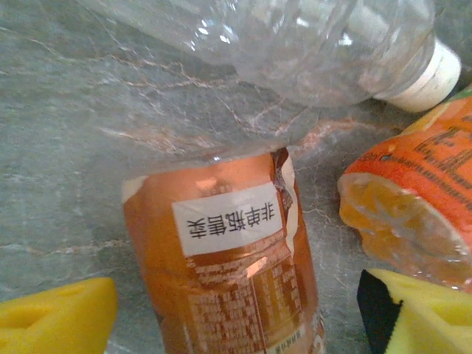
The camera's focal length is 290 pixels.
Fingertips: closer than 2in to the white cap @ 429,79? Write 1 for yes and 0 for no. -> 0
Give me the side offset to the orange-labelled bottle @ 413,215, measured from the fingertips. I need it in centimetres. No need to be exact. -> Best guess: 6cm to the right.
